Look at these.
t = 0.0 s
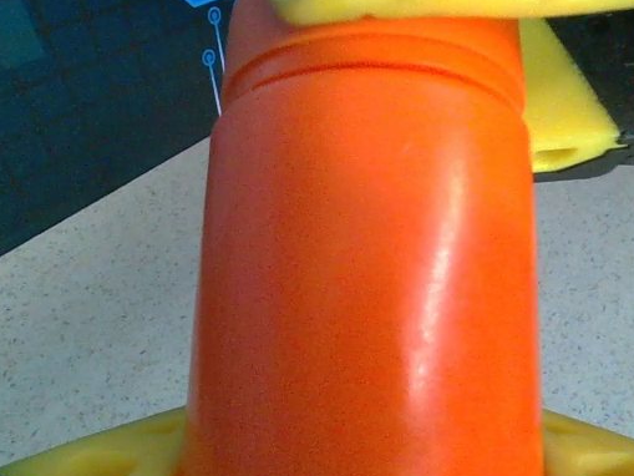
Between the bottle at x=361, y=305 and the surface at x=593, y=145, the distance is eight centimetres.
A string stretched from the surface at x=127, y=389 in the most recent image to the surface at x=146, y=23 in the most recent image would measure thirty-three centimetres.
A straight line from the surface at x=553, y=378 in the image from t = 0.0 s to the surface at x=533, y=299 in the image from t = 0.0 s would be thirty-one centimetres long.
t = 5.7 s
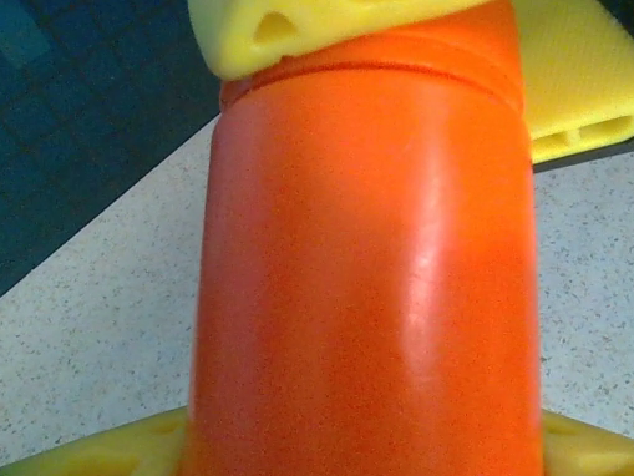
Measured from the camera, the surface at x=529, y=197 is seven centimetres away.
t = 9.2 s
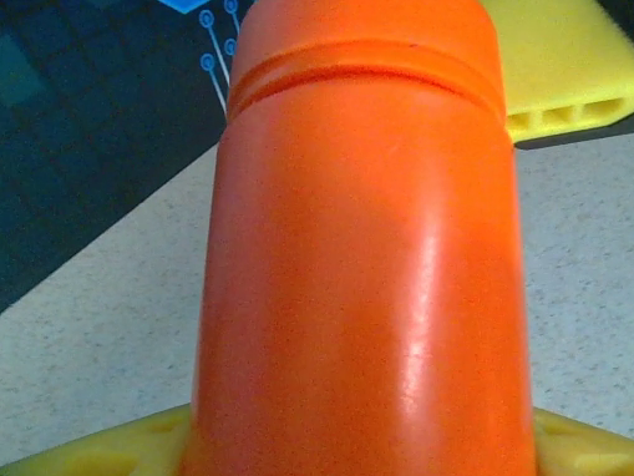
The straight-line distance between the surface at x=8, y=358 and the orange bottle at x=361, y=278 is forty-four centimetres.
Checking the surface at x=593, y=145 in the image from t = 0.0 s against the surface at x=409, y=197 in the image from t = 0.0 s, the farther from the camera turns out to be the surface at x=593, y=145 in the image from t = 0.0 s.
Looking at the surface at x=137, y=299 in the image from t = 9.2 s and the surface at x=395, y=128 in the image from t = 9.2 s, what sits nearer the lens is the surface at x=395, y=128 in the image from t = 9.2 s.
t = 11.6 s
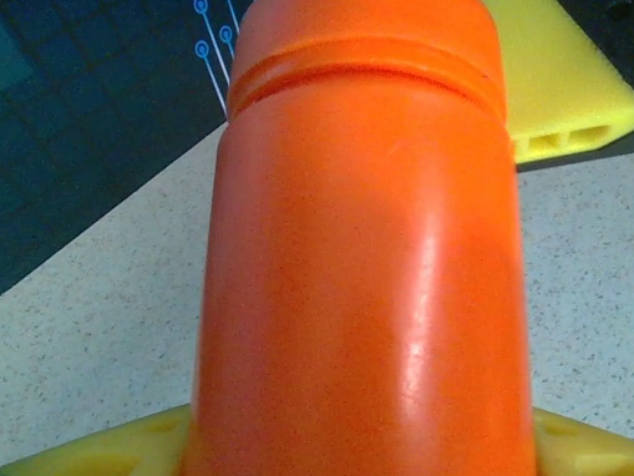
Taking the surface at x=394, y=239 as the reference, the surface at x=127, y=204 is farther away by forty-five centimetres.
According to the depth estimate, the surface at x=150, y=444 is seven centimetres from the camera.
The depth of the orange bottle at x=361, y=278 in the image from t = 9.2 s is six centimetres.
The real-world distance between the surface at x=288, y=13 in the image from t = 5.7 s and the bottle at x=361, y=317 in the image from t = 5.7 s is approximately four centimetres.
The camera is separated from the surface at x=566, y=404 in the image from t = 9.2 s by twenty-nine centimetres.
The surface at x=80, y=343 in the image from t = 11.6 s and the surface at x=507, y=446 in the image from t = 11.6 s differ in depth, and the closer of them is the surface at x=507, y=446 in the image from t = 11.6 s.
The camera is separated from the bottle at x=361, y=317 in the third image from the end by six centimetres.
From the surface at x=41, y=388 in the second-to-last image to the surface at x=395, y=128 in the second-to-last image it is forty-one centimetres.
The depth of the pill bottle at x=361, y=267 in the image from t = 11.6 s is six centimetres.
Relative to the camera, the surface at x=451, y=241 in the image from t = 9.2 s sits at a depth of six centimetres.
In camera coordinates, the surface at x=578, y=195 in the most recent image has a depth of forty centimetres.
